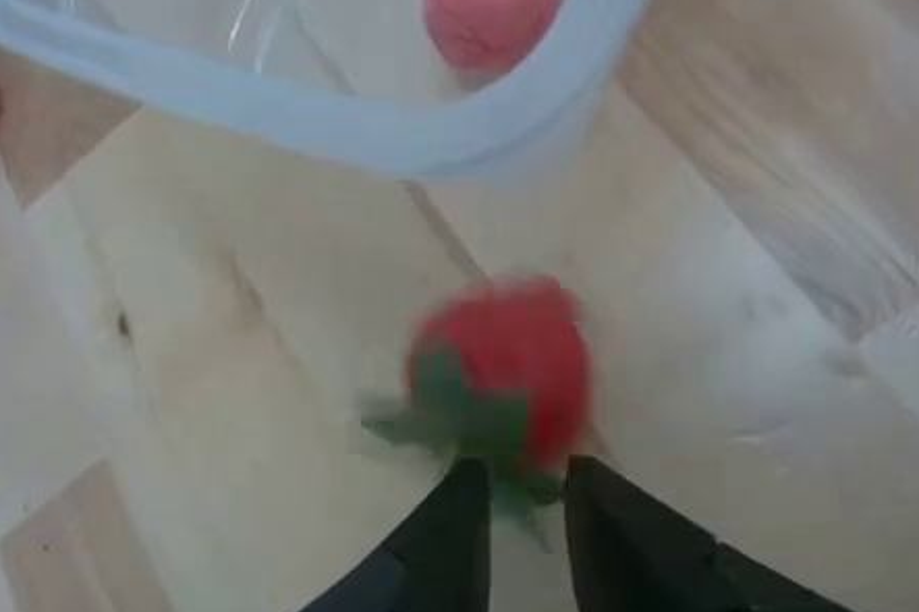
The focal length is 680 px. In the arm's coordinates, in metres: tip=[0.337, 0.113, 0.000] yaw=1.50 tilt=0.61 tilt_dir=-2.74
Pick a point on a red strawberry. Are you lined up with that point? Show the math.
Red strawberry: pixel (505, 374)
Where the gripper would land if it went straight down: (543, 482)
Offset right in the image ≈ -0.004 m
Offset up in the image ≈ 0.019 m
Image right, in the arm's axes = (cos(yaw), sin(yaw)) = (cos(1.50), sin(1.50)) = (0.071, 0.997)
Image up, in the arm's axes = (-sin(yaw), cos(yaw)) = (-0.997, 0.071)
Move = offset right × image right + offset up × image up = -0.004 × (0.071, 0.997) + 0.019 × (-0.997, 0.071) = (-0.019, -0.003) m
Target = tip + move = (0.337, 0.113) + (-0.019, -0.003) = (0.318, 0.110) m
Distance to move = √((-0.019)² + (-0.003)²) = 0.019 m
Lined up (within 0.02 m)? 0.019 < 0.02, so yes
